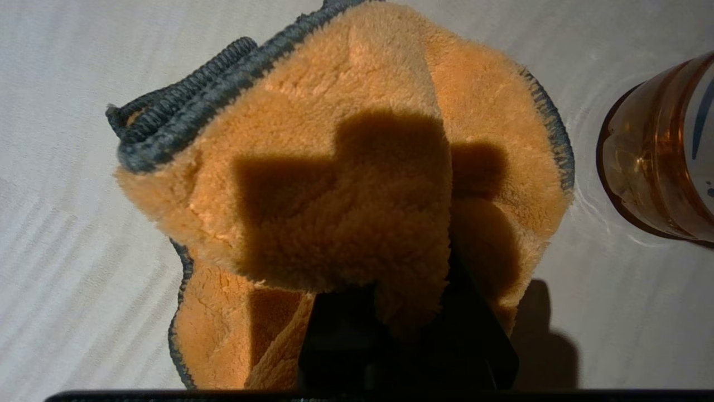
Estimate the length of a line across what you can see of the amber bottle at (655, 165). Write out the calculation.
True span: about 6.0 cm
Edge pixels: (655, 75), (655, 233)
Span in the image = 233 - 75 = 158 px
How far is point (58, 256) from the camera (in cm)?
14.9
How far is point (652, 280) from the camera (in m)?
0.150
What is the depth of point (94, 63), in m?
0.149
